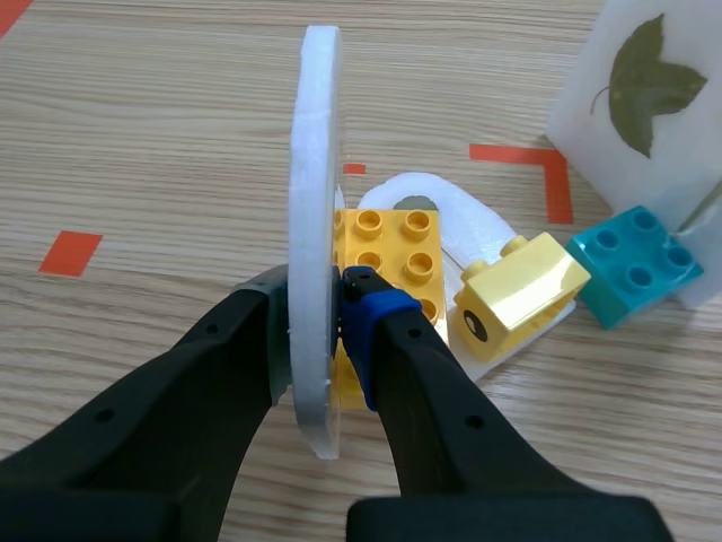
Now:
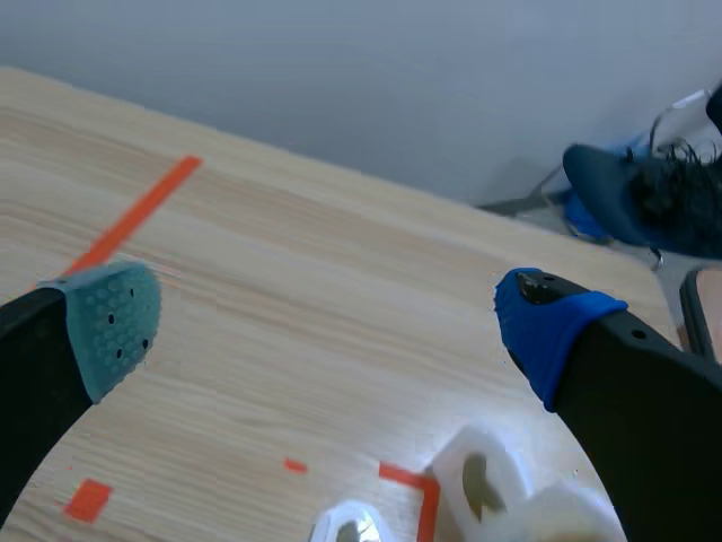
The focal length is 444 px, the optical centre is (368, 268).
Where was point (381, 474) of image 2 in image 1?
[474, 157]
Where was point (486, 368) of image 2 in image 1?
[591, 22]
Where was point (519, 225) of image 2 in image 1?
out of view
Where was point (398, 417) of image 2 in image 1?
[480, 92]
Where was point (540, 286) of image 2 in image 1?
on the gripper
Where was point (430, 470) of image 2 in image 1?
[546, 140]
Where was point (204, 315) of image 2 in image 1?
[176, 35]
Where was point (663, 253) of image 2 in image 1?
out of view
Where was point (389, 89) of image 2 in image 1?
out of view
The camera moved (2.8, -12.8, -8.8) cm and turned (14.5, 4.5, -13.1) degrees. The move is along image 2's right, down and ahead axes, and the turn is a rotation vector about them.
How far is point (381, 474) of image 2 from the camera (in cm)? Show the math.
In image 1: (474, 157)
Lens distortion: small
With the camera's turn undone = (474, 157) rotated by (-14.5, -4.5, 13.1) degrees = (445, 293)
Parallax in y = 293 − 474 = -181 px
Pixels from centre = 293 − 268 = 25 px
Depth = (focal length × move down − pixels from centre × move ahead) / parallax = (444 × (-12.8) − 25 × (-8.8)) / (-181) = (-5683.2 − (-220)) / (-181) = -5463.2 / (-181) = 30.2 cm
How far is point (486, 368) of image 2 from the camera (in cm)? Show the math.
In image 1: (591, 22)
Lens distortion: small
With the camera's turn undone = (591, 22) rotated by (-14.5, -4.5, 13.1) degrees = (564, 203)
Parallax in y = 203 − 368 = -165 px
Pixels from centre = 203 − 268 = -65 px
Depth = (focal length × move down − pixels from centre × move ahead) / parallax = (444 × (-12.8) − (-65) × (-8.8)) / (-165) = (-5683.2 − 572) / (-165) = -6255.2 / (-165) = 37.9 cm
